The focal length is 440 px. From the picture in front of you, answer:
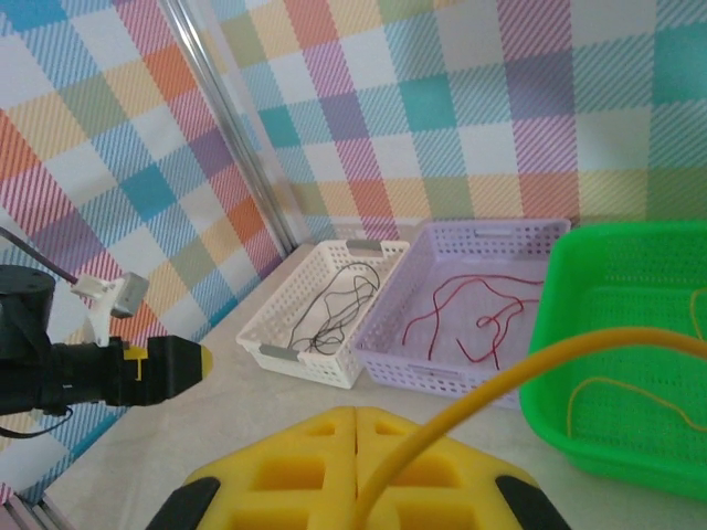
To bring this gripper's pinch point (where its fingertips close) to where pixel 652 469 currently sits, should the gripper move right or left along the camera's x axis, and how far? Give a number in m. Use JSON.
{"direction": "right", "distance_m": 0.252}

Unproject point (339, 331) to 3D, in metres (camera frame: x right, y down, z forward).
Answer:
(-0.015, 0.117, 0.777)

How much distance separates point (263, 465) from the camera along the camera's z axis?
70 millimetres

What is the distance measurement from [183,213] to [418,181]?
1.613 feet

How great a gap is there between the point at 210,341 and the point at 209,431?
9.27 inches

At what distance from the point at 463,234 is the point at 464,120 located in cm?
20.6

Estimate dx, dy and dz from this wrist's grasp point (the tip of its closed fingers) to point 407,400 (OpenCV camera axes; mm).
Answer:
(82, 154, 521)

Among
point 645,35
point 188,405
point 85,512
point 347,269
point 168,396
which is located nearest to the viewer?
point 168,396

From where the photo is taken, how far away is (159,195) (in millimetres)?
870

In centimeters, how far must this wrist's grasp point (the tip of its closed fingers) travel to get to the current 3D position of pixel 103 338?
39.9

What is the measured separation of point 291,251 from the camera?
1.148 metres

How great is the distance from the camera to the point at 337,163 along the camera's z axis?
899 millimetres

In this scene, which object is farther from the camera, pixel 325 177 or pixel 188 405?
pixel 325 177

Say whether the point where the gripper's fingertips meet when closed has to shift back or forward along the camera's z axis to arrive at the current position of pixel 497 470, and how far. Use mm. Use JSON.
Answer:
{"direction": "back", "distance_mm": 28}

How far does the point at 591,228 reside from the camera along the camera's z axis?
631 millimetres

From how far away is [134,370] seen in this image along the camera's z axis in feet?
1.329

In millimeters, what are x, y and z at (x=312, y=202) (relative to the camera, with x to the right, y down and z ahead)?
(-84, -149, 1014)

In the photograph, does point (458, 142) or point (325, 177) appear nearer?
point (458, 142)

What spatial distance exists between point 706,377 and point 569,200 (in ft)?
0.993

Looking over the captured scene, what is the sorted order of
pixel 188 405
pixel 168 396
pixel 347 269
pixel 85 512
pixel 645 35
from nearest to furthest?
pixel 168 396, pixel 645 35, pixel 85 512, pixel 188 405, pixel 347 269

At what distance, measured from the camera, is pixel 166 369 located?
0.409 m

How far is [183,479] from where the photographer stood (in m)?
0.628

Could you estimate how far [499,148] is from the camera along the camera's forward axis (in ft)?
2.268

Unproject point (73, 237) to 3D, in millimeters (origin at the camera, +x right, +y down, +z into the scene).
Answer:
(-480, -50, 752)

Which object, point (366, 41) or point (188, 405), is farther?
point (188, 405)

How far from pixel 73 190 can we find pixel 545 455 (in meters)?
0.822

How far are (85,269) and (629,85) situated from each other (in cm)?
88.9
